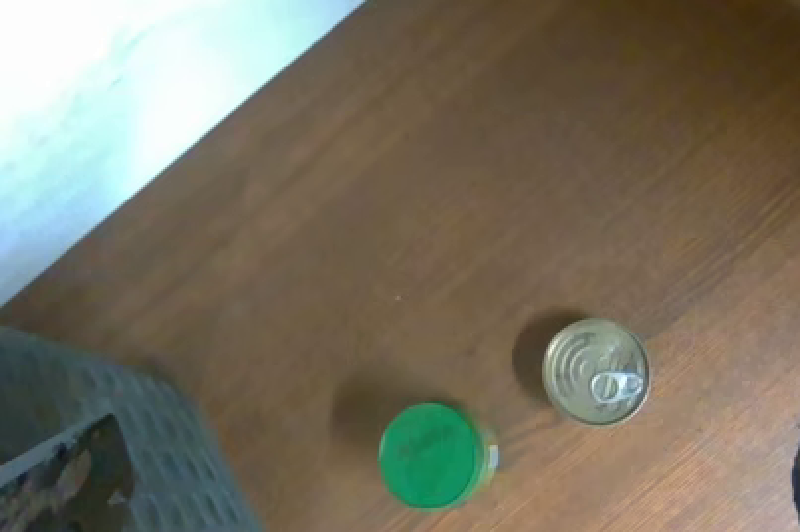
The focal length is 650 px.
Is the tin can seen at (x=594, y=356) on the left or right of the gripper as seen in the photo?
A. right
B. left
A. right
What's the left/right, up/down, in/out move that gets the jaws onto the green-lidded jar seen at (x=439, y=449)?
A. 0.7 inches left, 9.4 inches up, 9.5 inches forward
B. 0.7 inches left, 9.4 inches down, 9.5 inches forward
B. 0.7 inches left, 9.4 inches down, 9.5 inches forward
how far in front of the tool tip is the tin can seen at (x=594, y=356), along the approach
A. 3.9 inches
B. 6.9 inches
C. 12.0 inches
C. 12.0 inches
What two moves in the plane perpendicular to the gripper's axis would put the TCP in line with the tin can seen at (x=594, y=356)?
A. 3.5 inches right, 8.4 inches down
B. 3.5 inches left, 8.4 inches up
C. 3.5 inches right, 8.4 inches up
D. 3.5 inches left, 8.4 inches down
A. 3.5 inches right, 8.4 inches down
